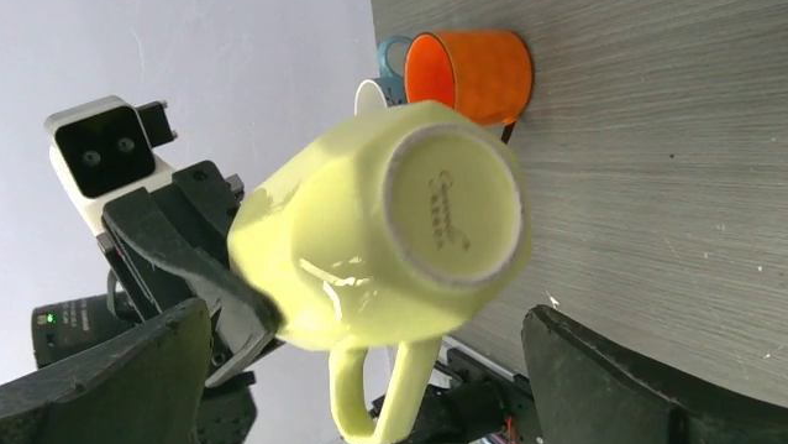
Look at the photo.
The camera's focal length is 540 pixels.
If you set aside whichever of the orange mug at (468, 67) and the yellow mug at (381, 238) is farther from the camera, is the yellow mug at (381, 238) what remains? yes
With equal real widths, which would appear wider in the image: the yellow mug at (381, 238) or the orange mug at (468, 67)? the yellow mug
